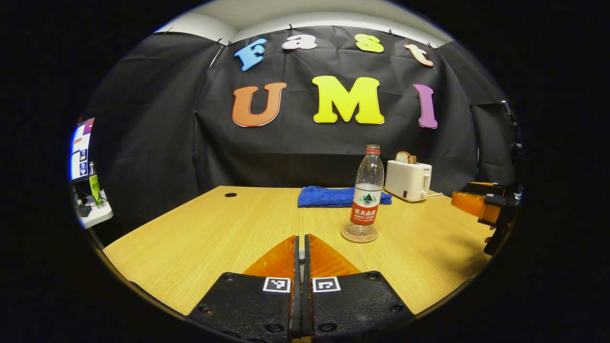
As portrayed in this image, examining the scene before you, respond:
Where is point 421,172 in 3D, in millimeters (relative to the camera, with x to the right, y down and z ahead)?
(432, -8, 432)

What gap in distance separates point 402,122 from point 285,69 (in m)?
0.70

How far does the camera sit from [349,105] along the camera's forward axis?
0.63 metres

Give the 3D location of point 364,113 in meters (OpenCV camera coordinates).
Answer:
(0.291, -0.328, 0.626)

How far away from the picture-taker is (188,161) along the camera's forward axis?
0.69m

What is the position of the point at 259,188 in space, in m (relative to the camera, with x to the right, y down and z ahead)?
(-0.207, 0.074, 0.705)

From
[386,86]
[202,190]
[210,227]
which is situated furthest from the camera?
[202,190]

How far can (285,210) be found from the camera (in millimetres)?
460

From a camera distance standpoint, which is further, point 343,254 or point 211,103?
point 211,103

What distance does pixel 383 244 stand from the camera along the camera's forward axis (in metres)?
0.26

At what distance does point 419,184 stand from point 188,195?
110.7 centimetres

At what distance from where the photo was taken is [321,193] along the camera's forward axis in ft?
1.88

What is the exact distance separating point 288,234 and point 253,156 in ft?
1.68

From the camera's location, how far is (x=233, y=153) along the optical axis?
720 millimetres

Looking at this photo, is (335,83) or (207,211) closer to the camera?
(207,211)

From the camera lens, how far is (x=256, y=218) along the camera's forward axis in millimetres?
395

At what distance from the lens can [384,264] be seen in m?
0.20

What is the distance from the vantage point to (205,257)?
19.8 centimetres

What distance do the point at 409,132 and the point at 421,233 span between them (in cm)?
57.6

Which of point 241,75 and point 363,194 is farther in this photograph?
point 241,75

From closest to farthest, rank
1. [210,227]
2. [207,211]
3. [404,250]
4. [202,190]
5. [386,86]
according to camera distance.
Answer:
1. [404,250]
2. [210,227]
3. [207,211]
4. [386,86]
5. [202,190]

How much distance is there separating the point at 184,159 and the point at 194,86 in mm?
541

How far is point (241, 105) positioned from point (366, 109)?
648 mm
